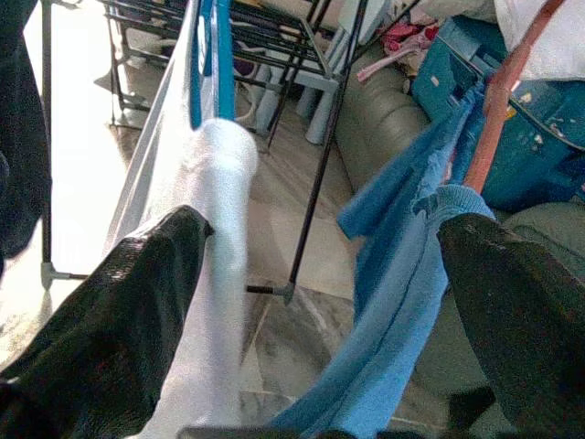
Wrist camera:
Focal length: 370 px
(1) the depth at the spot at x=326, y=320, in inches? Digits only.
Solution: 36.5
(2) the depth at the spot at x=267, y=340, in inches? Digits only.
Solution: 33.8
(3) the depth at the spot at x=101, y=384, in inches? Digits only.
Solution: 2.3
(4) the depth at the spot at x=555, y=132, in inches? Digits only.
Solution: 26.9
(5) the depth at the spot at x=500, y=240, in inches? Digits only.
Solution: 3.1
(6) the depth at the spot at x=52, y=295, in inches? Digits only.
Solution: 30.6
